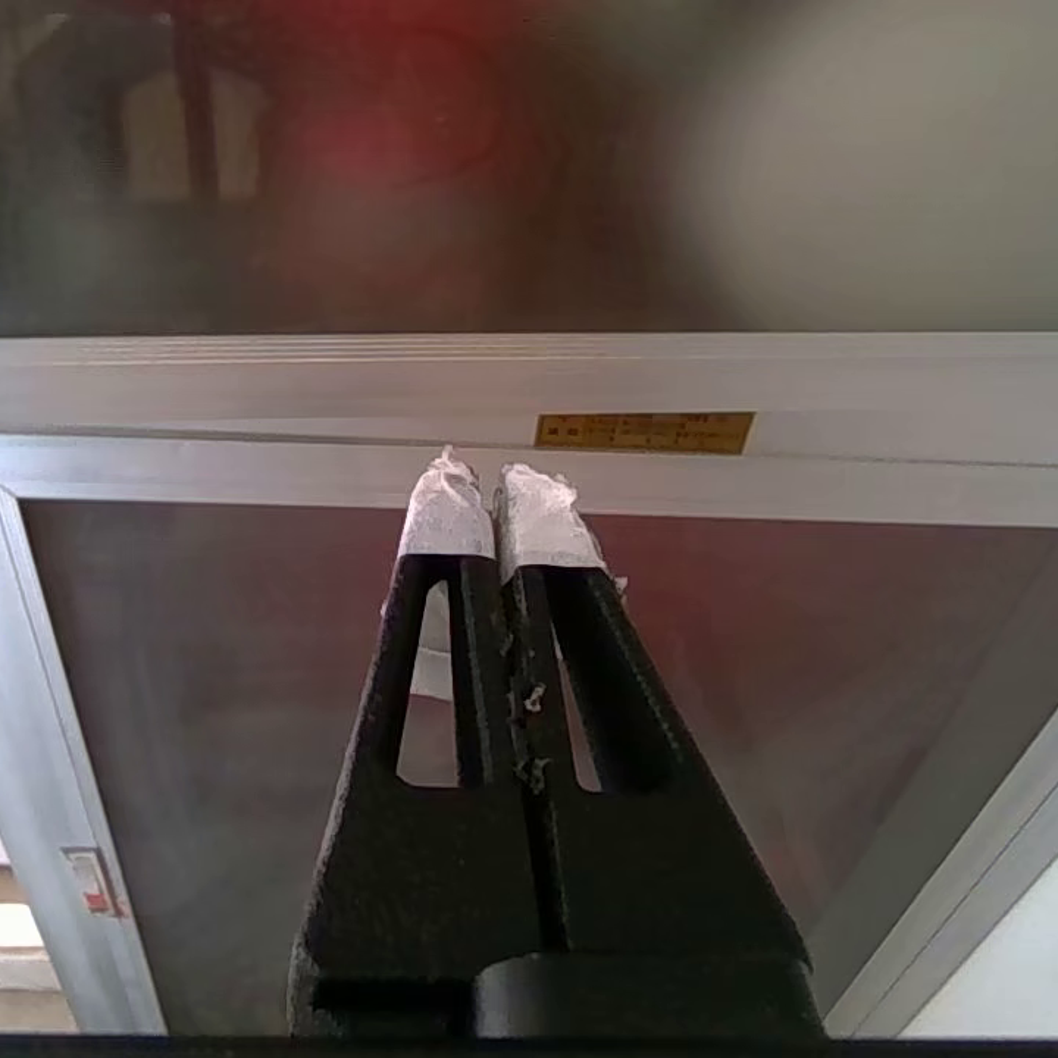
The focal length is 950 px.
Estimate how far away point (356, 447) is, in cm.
38.8
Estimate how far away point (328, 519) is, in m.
0.415
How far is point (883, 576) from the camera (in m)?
0.436
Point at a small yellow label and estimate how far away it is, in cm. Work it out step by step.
Position in the image: (709, 431)
Edge pixels: (537, 433), (748, 433)
Size in the image = 748 - 537 = 211 px
Actual size ~ 8.6 cm
Depth = focal length * actual size / size in the image = 950 * 8.6 / 211 = 38.7 cm
